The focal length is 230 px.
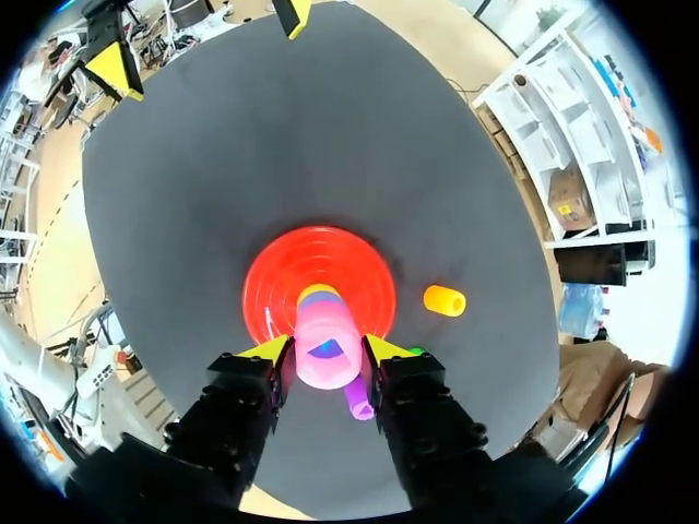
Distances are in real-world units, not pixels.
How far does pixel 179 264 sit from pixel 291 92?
0.906ft

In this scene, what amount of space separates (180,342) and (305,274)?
197mm

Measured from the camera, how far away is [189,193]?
9.64 inches

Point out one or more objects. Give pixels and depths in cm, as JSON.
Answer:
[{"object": "pink cylinder", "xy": [326, 328], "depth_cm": 10.2}]

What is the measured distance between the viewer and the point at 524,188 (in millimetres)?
1128

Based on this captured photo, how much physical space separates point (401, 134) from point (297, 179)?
0.156 metres

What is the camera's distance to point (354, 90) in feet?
0.893

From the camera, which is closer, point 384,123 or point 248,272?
point 248,272

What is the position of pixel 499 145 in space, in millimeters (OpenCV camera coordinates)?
(1074, -717, 1106)

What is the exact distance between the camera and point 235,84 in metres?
0.253

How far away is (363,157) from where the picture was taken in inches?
10.66

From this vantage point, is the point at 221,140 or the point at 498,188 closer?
the point at 221,140

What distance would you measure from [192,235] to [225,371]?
0.240 m

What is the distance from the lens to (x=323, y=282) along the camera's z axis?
0.775 ft

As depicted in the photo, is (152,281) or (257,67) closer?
(152,281)

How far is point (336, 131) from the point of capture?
268mm

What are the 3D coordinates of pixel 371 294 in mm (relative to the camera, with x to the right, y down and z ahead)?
(38, 42, 243)

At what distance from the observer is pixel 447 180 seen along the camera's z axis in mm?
284
